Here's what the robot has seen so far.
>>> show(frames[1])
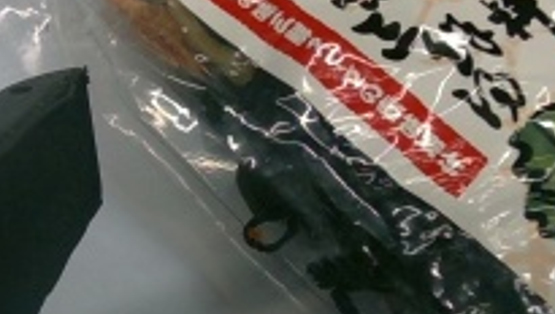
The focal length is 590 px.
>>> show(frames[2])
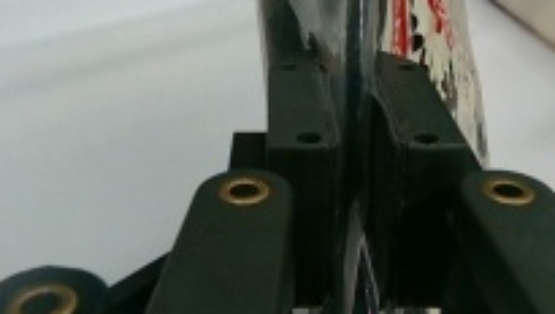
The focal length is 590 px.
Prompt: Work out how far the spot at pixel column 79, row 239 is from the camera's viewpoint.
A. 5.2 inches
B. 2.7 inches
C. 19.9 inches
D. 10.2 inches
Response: D. 10.2 inches

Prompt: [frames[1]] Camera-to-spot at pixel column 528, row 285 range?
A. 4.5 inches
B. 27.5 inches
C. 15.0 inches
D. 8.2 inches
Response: A. 4.5 inches

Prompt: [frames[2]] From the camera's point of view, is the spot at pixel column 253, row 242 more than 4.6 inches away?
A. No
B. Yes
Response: A. No

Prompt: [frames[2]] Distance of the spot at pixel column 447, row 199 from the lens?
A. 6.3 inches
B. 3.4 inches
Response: B. 3.4 inches

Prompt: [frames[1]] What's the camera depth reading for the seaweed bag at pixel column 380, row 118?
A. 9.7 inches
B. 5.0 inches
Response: B. 5.0 inches

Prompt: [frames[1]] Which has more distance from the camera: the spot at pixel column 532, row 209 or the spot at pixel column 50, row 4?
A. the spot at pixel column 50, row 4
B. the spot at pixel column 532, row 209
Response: A. the spot at pixel column 50, row 4

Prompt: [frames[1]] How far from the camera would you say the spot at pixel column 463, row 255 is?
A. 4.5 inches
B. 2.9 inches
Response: A. 4.5 inches

